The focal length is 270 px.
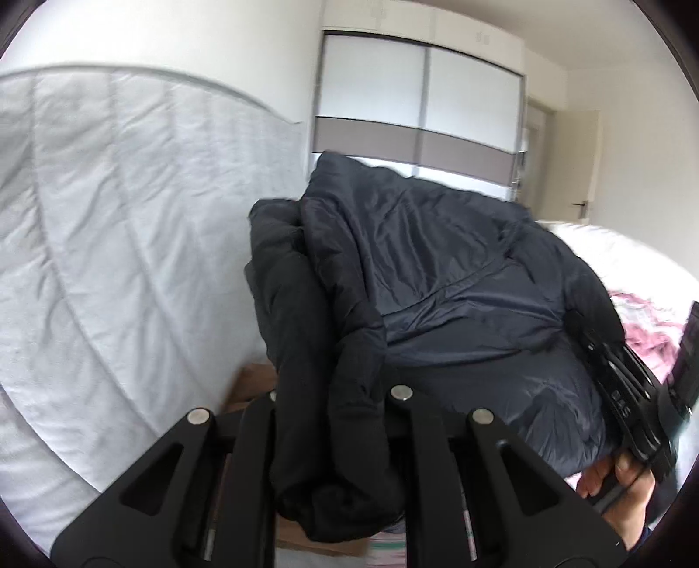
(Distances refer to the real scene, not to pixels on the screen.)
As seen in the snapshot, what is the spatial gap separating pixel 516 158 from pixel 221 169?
2.365 metres

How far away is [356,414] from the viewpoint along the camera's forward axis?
0.071m

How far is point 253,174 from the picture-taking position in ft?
2.575

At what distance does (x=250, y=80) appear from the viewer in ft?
2.434

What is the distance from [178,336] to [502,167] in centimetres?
244.9

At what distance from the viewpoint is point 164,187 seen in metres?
0.369

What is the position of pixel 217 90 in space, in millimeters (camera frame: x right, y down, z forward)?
(-325, -490, 522)

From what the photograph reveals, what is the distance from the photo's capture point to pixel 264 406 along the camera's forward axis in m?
0.077

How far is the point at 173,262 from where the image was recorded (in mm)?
395

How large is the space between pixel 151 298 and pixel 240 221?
39.3 centimetres

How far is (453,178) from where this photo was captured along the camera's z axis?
6.435ft

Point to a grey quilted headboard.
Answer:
(109, 261)

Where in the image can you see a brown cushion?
(249, 389)

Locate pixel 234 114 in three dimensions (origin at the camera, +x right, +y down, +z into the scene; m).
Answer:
(-0.309, -0.474, 0.631)

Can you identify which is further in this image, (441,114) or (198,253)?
(441,114)

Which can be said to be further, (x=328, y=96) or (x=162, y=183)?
(x=328, y=96)

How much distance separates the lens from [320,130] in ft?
6.457

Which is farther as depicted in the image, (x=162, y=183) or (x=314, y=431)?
(x=162, y=183)

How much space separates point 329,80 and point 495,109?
1.428m

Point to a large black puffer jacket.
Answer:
(446, 279)
